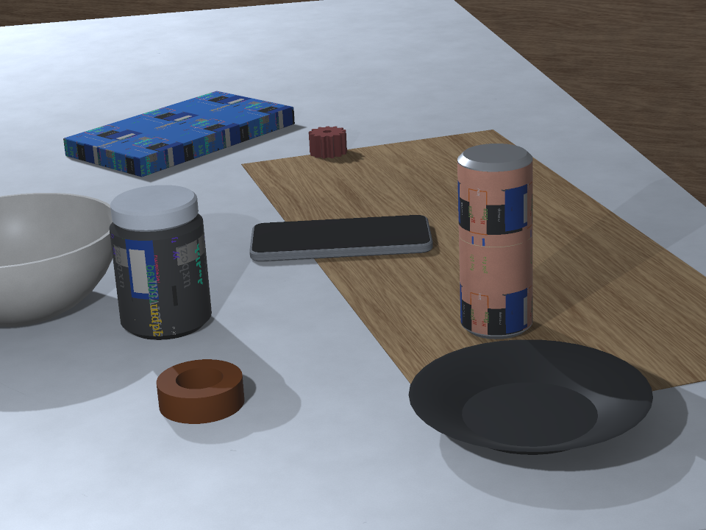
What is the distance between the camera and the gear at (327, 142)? about 143.3 cm
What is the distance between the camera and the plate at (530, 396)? about 92.8 cm
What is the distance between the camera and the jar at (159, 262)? about 102.0 cm
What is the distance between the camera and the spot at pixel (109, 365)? about 101.3 cm
